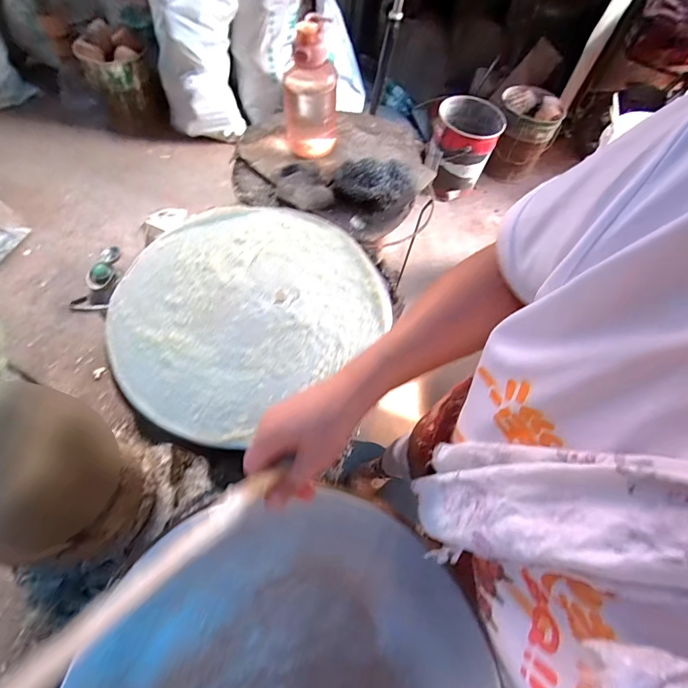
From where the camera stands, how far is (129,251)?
5.017ft

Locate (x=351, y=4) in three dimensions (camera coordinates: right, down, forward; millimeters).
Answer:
(42, -1874, 2159)

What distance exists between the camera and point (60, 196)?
166.9 cm

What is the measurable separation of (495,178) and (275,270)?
67.97 inches

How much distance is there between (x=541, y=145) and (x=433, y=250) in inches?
33.61

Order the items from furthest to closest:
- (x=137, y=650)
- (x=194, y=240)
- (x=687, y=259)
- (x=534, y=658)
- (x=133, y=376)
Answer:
(x=194, y=240) > (x=133, y=376) > (x=137, y=650) > (x=534, y=658) > (x=687, y=259)

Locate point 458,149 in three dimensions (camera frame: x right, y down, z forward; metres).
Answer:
(0.494, -0.837, 1.687)

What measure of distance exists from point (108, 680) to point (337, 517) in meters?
0.232

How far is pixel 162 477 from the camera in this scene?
980 mm

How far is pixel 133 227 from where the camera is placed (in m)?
1.597

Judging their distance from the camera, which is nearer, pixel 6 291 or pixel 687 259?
pixel 687 259

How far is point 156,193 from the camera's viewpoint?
171.5 centimetres

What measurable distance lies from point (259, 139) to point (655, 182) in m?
0.844

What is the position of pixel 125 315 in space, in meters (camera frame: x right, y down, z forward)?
(-0.286, -0.038, 0.513)

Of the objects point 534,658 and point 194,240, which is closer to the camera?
point 534,658

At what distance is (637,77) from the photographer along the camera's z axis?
6.875 ft

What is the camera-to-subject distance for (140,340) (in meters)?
0.498

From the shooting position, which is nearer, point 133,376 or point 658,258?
point 658,258

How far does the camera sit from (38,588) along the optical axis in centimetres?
85.2

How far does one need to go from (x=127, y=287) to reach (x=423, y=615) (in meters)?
0.522

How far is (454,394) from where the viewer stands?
0.590 meters

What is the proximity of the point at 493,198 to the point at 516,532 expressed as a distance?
6.573 feet

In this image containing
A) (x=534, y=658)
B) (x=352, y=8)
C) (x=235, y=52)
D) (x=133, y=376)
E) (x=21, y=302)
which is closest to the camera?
(x=534, y=658)
